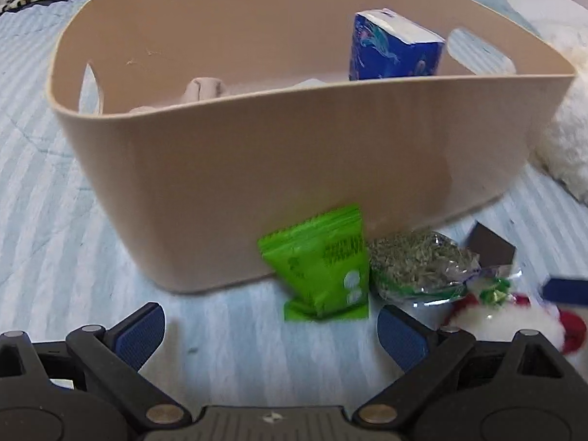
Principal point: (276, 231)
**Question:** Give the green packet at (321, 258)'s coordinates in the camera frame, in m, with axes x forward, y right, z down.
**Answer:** (0.152, 0.020, 0.016)

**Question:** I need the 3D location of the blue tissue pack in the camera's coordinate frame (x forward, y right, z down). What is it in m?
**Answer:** (0.209, 0.077, -0.114)

